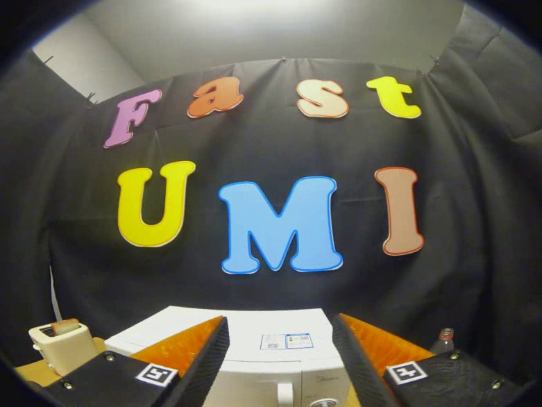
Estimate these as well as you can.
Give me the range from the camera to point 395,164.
615 millimetres
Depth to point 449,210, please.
563 millimetres
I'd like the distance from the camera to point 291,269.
556 millimetres
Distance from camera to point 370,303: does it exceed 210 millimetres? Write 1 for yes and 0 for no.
1
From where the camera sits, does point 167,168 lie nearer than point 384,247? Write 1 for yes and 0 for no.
0
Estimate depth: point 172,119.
735 millimetres
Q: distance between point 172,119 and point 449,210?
1012 millimetres
